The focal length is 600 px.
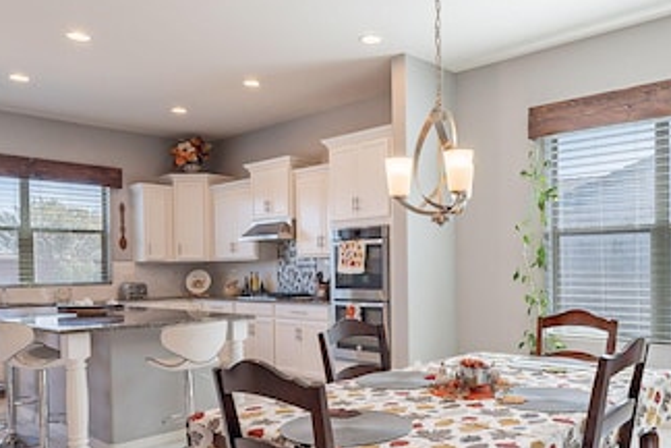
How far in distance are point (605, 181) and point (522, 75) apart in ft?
3.63

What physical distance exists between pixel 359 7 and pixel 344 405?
2914 millimetres

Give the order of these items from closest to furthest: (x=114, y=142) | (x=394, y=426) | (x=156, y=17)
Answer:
(x=394, y=426) → (x=156, y=17) → (x=114, y=142)

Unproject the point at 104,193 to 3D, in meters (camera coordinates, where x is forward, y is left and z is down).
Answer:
(7.40, 2.61, -0.31)

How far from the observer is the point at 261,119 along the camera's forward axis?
7.09 m

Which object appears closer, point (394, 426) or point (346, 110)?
point (394, 426)

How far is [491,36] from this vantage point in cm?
450

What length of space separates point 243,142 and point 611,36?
469 cm

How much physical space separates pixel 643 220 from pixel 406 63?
216 centimetres

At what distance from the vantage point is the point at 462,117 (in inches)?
205

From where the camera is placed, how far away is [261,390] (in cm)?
146

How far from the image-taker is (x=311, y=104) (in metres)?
6.45

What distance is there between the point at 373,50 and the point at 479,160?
1.22 meters

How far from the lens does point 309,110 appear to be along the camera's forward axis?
6.71 metres

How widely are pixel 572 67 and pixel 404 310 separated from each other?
7.35 feet

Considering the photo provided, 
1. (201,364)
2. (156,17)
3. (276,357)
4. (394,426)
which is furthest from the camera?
(276,357)

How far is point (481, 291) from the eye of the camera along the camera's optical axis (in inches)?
192

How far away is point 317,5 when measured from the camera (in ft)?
13.4

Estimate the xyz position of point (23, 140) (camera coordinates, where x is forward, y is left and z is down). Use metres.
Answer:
(6.83, 3.18, -0.83)

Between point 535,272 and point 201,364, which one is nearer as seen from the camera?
point 201,364

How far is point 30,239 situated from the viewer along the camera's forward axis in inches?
269

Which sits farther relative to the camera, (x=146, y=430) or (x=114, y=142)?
(x=114, y=142)

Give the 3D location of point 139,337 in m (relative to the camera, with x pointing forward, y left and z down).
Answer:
(4.11, 1.27, 0.76)
